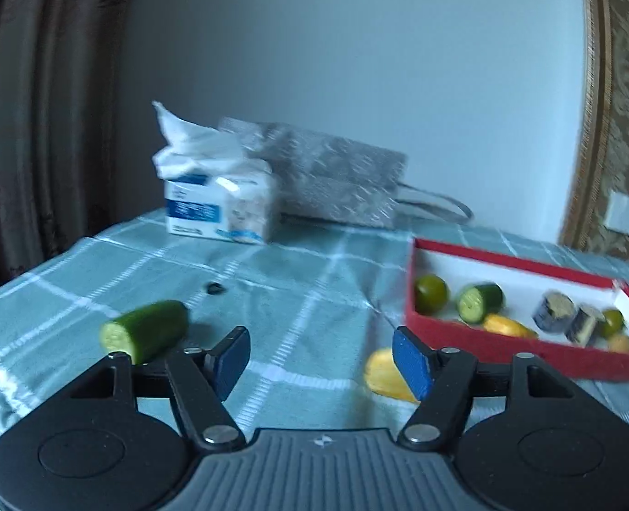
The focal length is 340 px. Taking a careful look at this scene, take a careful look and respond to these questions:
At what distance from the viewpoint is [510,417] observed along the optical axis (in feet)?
0.196

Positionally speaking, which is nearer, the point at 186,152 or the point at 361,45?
the point at 186,152

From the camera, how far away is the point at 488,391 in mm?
84

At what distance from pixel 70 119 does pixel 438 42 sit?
2.938ft

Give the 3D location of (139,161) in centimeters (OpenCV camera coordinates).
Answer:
(-52.1, -27.5, 89.7)

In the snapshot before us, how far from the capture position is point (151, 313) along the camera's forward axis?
0.680 feet

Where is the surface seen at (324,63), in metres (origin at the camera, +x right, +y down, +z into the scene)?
(0.021, -0.452, 0.718)

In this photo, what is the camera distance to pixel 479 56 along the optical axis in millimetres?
628

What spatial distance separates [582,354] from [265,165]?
391mm

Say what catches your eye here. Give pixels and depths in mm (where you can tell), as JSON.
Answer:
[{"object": "tray", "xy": [555, 356]}, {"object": "checked green tablecloth", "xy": [308, 276], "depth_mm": 347}, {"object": "tissue pack", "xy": [216, 202], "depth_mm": 387}, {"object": "cut cucumber", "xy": [145, 331], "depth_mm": 195}, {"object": "grey patterned bag", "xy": [340, 184], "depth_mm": 502}]

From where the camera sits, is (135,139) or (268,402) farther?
(135,139)

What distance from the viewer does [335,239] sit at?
0.455m

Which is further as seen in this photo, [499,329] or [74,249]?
[74,249]

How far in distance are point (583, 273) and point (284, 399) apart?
0.405m

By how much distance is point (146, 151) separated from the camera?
88.2cm

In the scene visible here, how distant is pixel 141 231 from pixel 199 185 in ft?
0.333

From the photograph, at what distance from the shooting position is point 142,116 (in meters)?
0.848

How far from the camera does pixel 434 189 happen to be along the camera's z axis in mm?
761
